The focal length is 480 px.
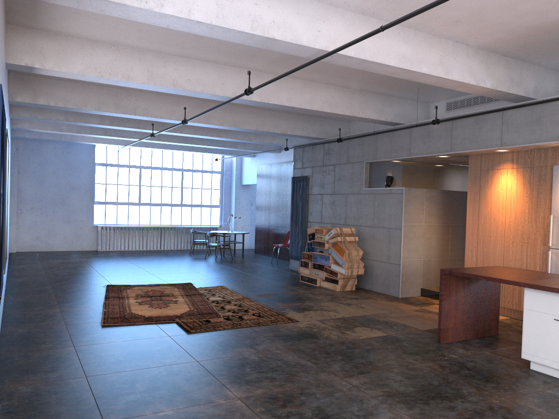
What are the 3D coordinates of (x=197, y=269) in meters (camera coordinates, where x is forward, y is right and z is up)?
(12.47, -2.64, -1.28)

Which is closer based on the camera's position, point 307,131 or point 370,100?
point 370,100

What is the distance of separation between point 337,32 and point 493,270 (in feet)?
11.6

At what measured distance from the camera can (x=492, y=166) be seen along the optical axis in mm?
8189

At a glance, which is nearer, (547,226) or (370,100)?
(547,226)

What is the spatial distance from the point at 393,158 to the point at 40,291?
23.4 ft

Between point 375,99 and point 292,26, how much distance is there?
14.9ft

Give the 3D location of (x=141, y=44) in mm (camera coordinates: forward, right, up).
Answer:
(6964, -2285, 2531)

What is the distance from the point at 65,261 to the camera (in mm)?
13396

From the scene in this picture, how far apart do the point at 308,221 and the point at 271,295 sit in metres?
3.52

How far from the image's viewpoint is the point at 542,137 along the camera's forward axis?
689 cm

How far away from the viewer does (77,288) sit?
9.24 meters

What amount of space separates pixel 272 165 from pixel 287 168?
1.10 meters

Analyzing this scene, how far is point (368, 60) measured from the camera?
577 cm

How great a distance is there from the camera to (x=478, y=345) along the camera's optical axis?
6200mm

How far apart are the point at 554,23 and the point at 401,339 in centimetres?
429

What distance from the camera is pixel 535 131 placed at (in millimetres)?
6980

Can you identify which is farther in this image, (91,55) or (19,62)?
(91,55)

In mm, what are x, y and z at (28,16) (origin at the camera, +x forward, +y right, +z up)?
(6021, -3383, 2542)

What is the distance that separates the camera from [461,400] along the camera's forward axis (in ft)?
14.3

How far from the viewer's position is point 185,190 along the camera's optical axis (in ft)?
59.4

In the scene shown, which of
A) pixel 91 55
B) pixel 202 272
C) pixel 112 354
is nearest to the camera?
pixel 112 354

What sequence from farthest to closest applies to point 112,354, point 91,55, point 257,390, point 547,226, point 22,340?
point 547,226, point 91,55, point 22,340, point 112,354, point 257,390
